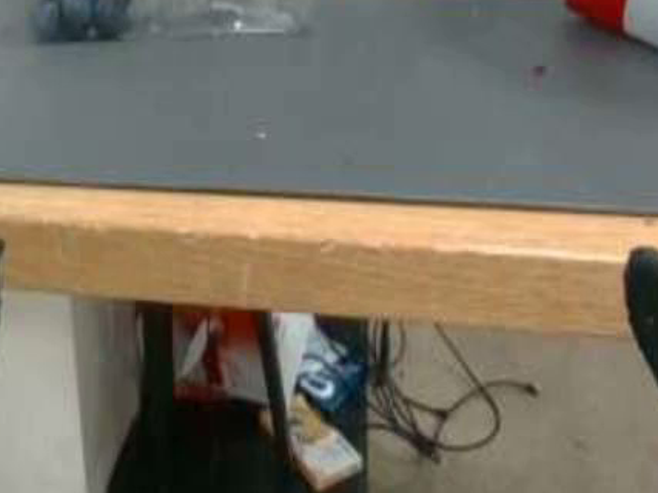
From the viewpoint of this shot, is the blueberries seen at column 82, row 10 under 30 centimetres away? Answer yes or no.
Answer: No
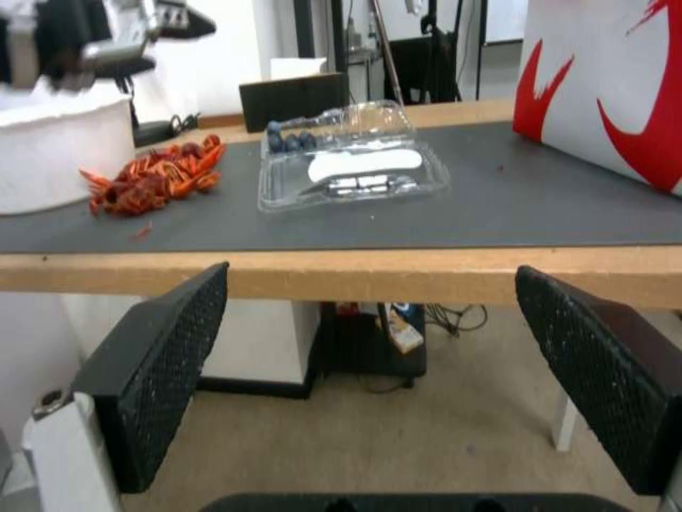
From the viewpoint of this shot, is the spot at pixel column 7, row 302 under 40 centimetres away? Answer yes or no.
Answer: No
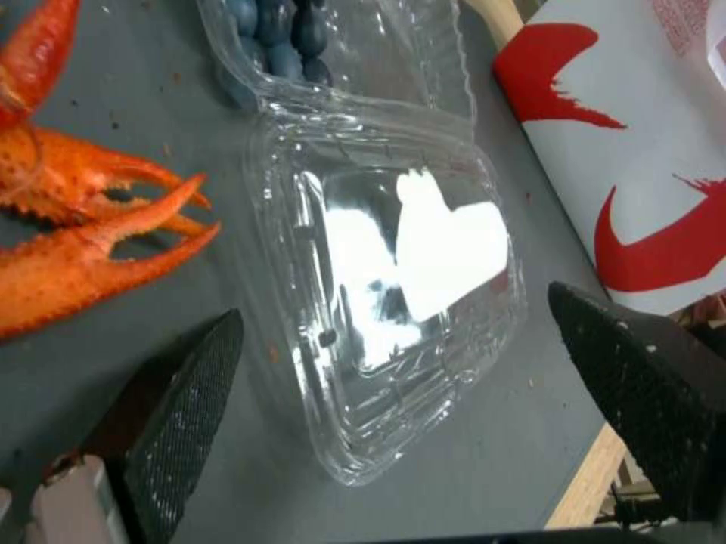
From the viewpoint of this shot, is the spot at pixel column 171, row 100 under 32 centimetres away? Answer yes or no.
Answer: Yes
